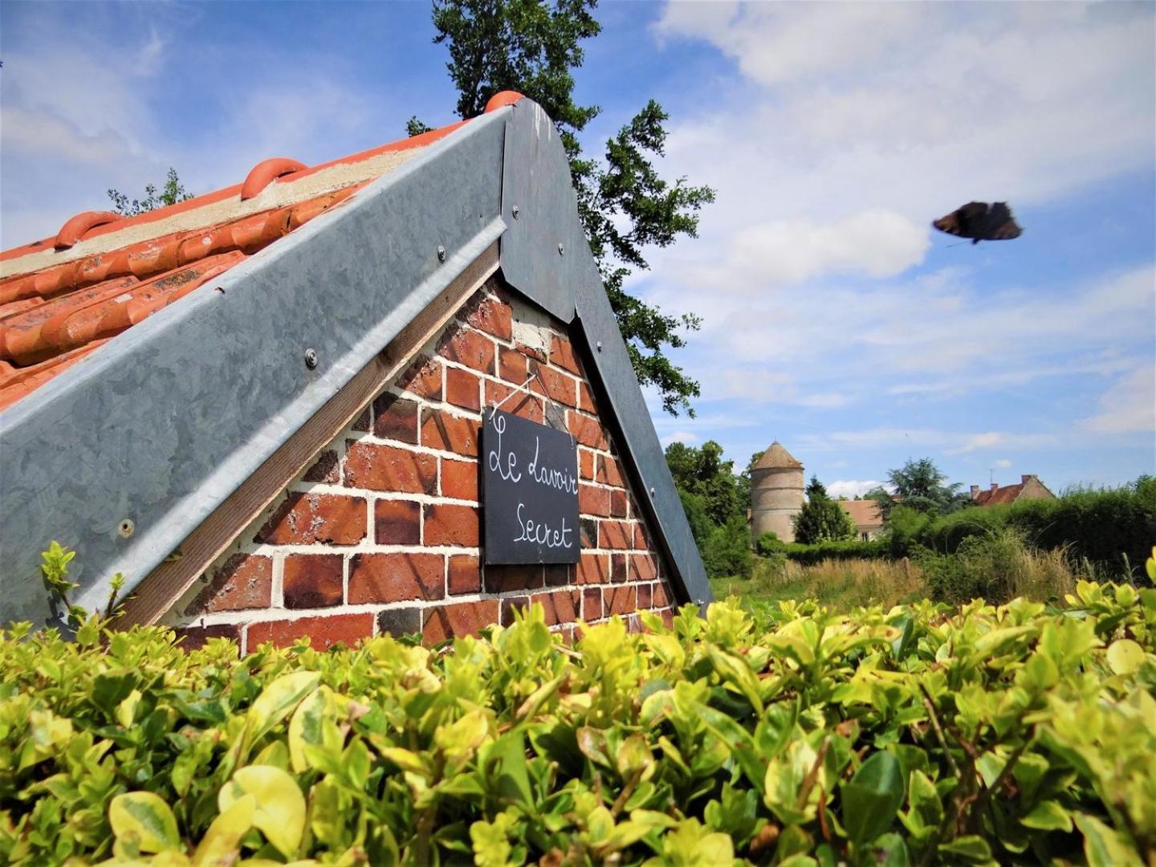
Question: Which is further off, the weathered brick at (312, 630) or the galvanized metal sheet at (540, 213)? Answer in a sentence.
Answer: My answer is the galvanized metal sheet.

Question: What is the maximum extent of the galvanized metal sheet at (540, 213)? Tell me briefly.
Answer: 0.47 m or so.

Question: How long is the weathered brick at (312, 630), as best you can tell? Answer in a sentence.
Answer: I'd guess 0.20 m.

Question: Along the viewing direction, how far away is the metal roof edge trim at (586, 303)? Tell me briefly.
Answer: Maybe 2.44 m.

